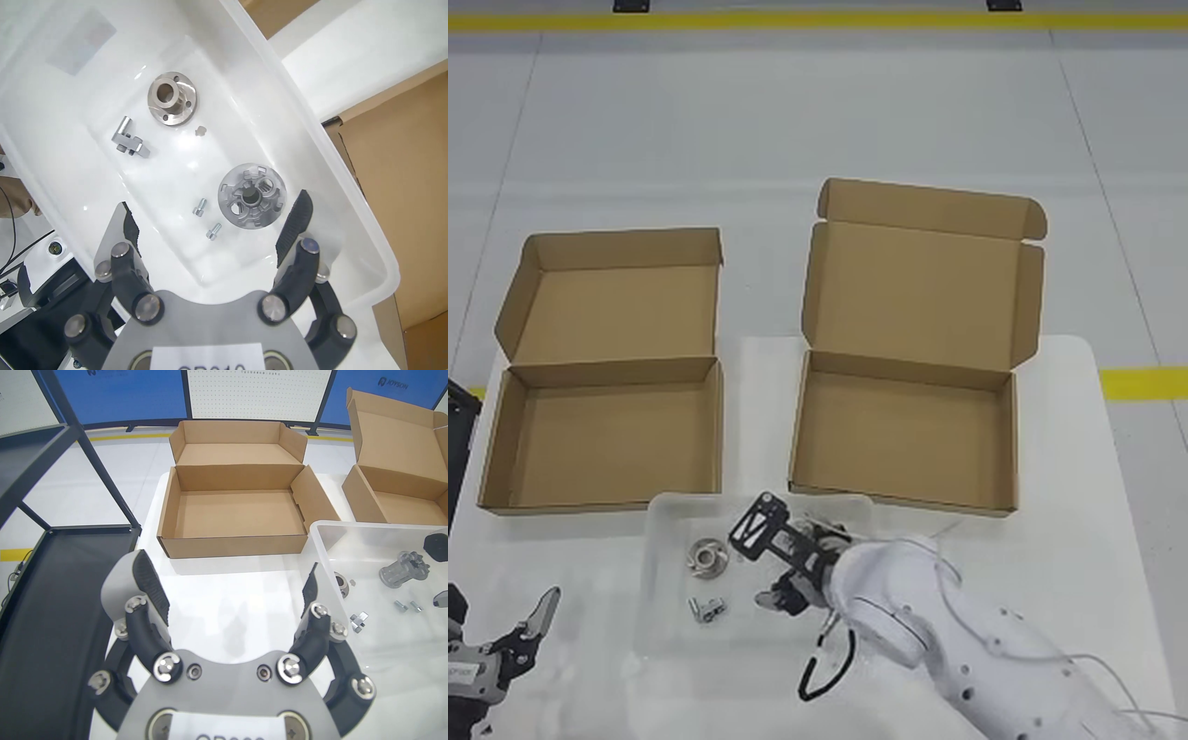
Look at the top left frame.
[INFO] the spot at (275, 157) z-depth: 194 millimetres
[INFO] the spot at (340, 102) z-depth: 176 millimetres
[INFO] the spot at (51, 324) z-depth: 461 millimetres
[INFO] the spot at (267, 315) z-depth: 54 millimetres
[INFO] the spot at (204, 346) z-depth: 48 millimetres
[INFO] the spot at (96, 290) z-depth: 72 millimetres
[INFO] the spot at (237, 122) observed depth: 191 millimetres
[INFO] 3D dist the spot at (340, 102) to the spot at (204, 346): 230 millimetres
